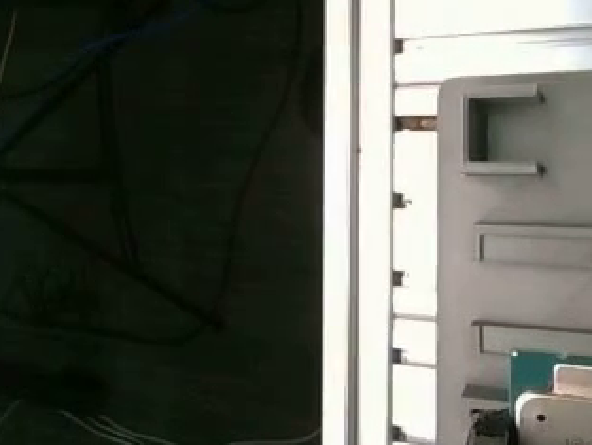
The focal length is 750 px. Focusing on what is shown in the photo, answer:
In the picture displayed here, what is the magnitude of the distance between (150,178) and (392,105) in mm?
985

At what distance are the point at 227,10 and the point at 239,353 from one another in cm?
56.1

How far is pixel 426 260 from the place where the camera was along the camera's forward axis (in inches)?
13.26

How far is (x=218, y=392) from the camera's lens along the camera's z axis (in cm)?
126.6

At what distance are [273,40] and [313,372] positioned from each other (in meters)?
0.53

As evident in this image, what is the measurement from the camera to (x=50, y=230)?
1342mm

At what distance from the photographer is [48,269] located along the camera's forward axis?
1.35 metres

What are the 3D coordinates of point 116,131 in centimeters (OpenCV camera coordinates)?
(-31.5, -15.9, 128.5)

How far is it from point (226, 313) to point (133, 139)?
1.106 feet

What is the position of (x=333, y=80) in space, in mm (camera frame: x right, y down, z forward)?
(16, -63, 334)

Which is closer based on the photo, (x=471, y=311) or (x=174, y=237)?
(x=471, y=311)

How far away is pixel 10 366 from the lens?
4.578 ft

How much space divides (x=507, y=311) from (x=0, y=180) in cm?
123.1

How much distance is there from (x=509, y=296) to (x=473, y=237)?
0.091ft

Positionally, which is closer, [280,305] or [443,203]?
[443,203]

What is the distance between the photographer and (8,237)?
1.37 meters

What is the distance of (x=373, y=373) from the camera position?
337 millimetres

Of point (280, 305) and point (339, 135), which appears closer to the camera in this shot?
point (339, 135)

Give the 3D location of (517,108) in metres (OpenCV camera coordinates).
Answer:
(0.090, -0.047, 0.320)

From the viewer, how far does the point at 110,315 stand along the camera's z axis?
1319mm

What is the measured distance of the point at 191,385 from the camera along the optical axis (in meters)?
1.28
